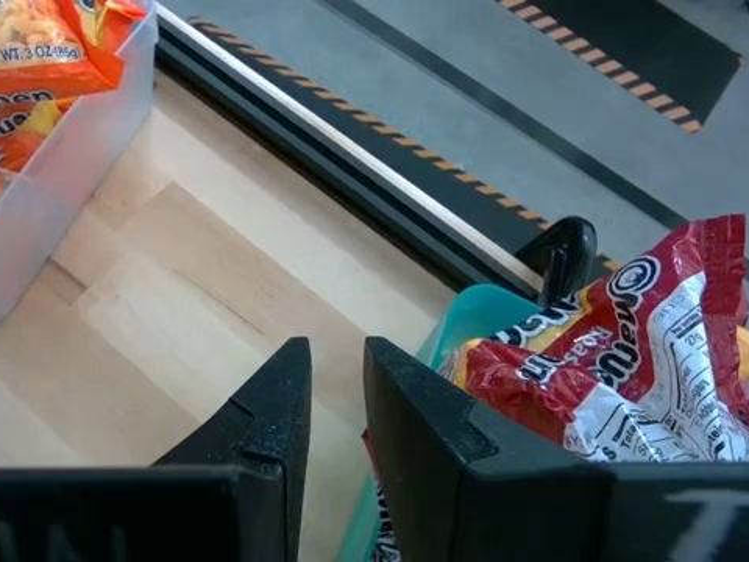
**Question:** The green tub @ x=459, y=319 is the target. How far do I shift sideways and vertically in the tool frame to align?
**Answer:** right by 5.4 cm, down by 3.3 cm

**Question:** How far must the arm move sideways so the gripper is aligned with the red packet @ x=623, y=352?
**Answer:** right by 7.4 cm

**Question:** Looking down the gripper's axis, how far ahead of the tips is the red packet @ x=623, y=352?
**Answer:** about 2.2 cm

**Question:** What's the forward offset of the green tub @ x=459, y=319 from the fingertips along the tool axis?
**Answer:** about 9.6 cm

